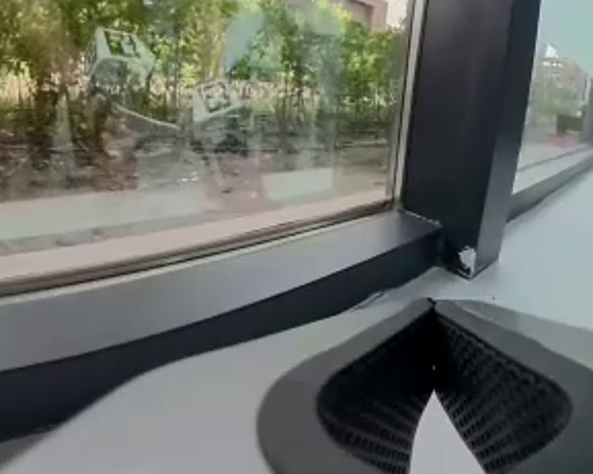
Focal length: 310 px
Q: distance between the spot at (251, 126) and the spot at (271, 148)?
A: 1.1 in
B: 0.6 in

A

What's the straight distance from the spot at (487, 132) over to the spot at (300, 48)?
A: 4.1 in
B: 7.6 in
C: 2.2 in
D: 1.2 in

B

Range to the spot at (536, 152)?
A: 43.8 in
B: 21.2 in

B

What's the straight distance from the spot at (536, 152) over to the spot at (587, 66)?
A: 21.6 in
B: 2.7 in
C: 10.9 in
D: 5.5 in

A

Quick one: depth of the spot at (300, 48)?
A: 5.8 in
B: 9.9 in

B

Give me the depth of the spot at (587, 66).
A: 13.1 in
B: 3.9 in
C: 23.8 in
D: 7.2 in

C

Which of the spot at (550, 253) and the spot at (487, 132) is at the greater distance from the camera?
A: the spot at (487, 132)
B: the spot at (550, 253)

B

